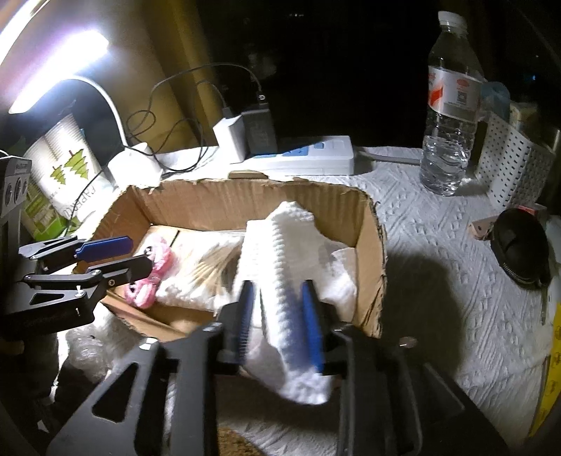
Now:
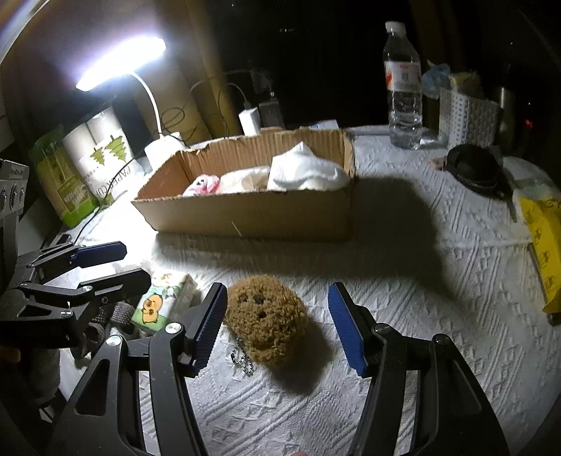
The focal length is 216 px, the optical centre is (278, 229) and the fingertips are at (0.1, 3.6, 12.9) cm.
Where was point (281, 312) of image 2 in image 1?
out of view
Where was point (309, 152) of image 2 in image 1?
[304, 220]
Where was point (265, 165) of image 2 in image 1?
[239, 228]
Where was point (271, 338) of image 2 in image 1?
out of view
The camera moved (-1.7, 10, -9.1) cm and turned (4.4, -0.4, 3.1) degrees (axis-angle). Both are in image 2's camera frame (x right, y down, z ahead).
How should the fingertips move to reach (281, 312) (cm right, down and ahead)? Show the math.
Same point in image 1: out of view, so can't triangulate
Estimated depth ~ 13.5 cm
Right of the camera ~ 0.2 cm
Down from the camera ~ 5.5 cm
From the fingertips = (right, down, depth) - fingertips = (0.2, 5.5, 13.5) - (0.1, 3.6, 12.9) = (0.1, 1.9, 0.6) cm
Between the fingers? no
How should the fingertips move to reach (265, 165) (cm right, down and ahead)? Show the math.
Same point in image 1: (239, 228)
Lens distortion: small
Without the rotation = (239, 228) rotated by (-4.4, 0.4, -3.1) degrees = (241, 247)
Shift in y = 247 - 165 = 82 px
Pixels from centre = 247 - 229 = 18 px
Depth = (focal length * move down - pixels from centre * move ahead) / shift = (216 * 10 - 18 * (-9.1)) / 82 = (2160 - (-163.8)) / 82 = 2323.8 / 82 = 28.3 cm
Right of the camera ~ -1.7 cm
Down from the camera ~ -8.6 cm
From the fingertips = (right, down, depth) - fingertips = (-1.7, -8.6, 28.3) - (0.1, 3.6, 12.9) = (-1.8, -12.2, 15.4) cm
Between the fingers? no
